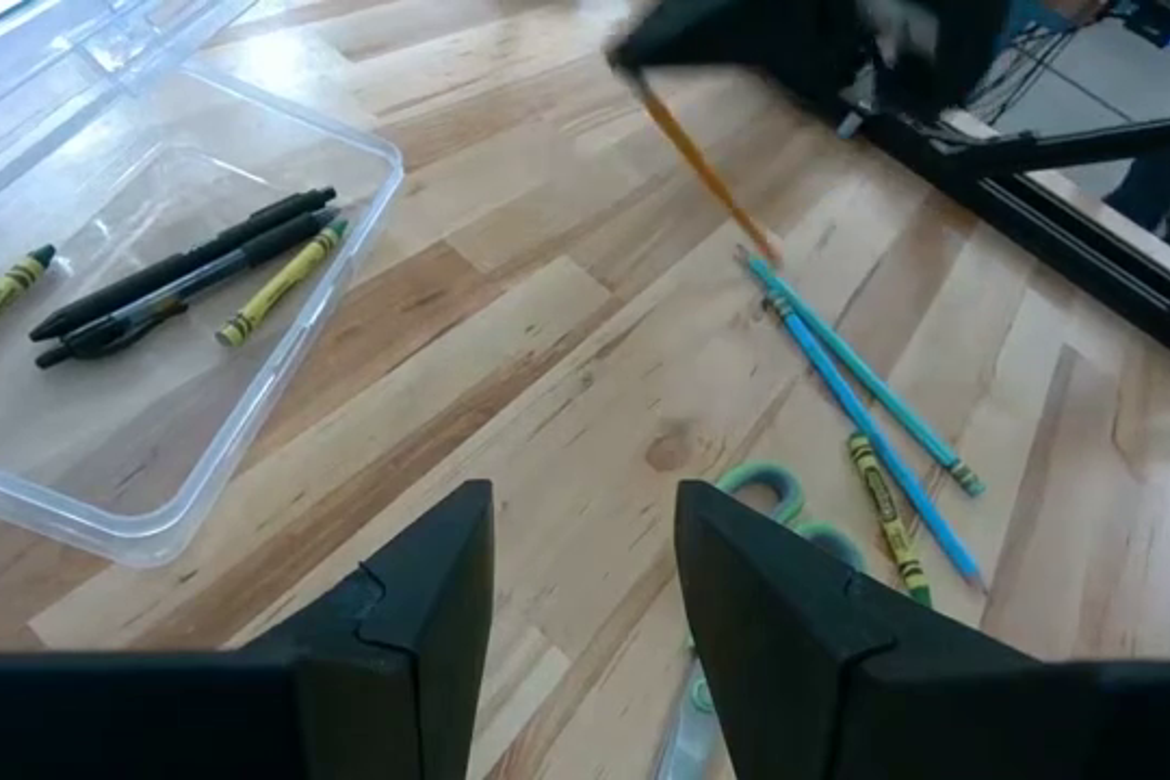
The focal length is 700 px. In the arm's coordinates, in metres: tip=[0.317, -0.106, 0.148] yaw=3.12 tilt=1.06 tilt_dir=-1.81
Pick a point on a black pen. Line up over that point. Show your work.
Black pen: pixel (180, 263)
Where the gripper would land: (396, 733)
Offset right in the image: about -0.111 m
Offset up in the image: about 0.166 m
Image right, in the arm's axes = (cos(yaw), sin(yaw)) = (cos(3.12), sin(3.12)) = (-1.000, 0.022)
Image up, in the arm's axes = (-sin(yaw), cos(yaw)) = (-0.022, -1.000)
Move = offset right * image right + offset up * image up = -0.111 * (-1.000, 0.022) + 0.166 * (-0.022, -1.000) = (0.107, -0.168) m
Target = tip + move = (0.317, -0.106) + (0.107, -0.168) = (0.424, -0.274) m
Length of the move = sqrt(0.107^2 + (-0.168)^2) = 0.199 m
Lined up before moving (within 0.02 m)? 0.199 >= 0.02, so no
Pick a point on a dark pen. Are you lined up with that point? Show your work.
Dark pen: pixel (98, 339)
Where the gripper would land: (396, 733)
Offset right in the image: about -0.128 m
Offset up in the image: about 0.124 m
Image right, in the arm's axes = (cos(yaw), sin(yaw)) = (cos(3.12), sin(3.12)) = (-1.000, 0.022)
Image up, in the arm's axes = (-sin(yaw), cos(yaw)) = (-0.022, -1.000)
Move = offset right * image right + offset up * image up = -0.128 * (-1.000, 0.022) + 0.124 * (-0.022, -1.000) = (0.125, -0.127) m
Target = tip + move = (0.317, -0.106) + (0.125, -0.127) = (0.442, -0.233) m
Length of the move = sqrt(0.125^2 + (-0.127)^2) = 0.178 m
Lined up (within 0.02 m)? 0.178 >= 0.02, so no
